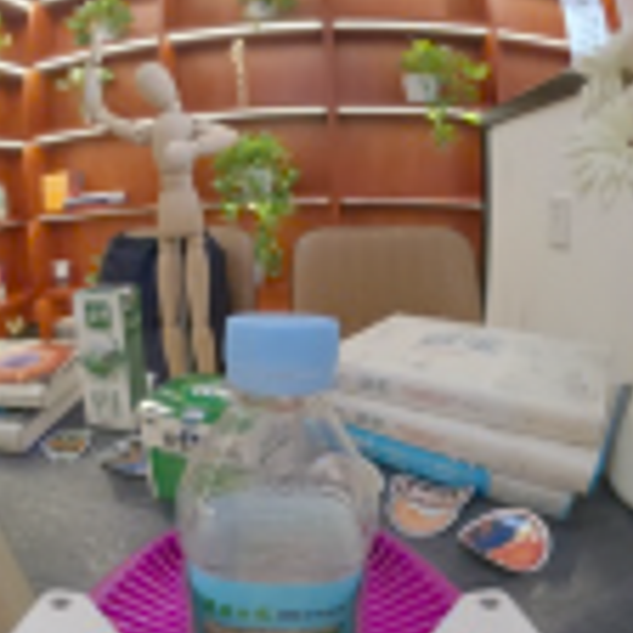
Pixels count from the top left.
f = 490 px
Query: When you look at this picture and think about how far things are from the camera, which would you say is nearer, the white book at pixel (494, 398) or the small bowl at pixel (505, 539)?
Result: Closer: the small bowl
Query: How far are the small bowl at pixel (505, 539) and the white book at pixel (494, 398) from each other?
Result: ~9.7cm
Query: I'd like to know which is nearer the camera: the spot at (409, 19) or the spot at (500, 217).
Result: Going with the spot at (500, 217).
Query: Which is the closer of the two, the spot at (93, 251) or the spot at (31, 500)?
Result: The spot at (31, 500) is nearer.
Query: Does the camera see the spot at (76, 517) from a shorter distance than the spot at (144, 19)? Answer yes or no.
Result: yes
Query: How much distance separates the camera from the spot at (415, 161)?
Result: 229.0cm, roughly.
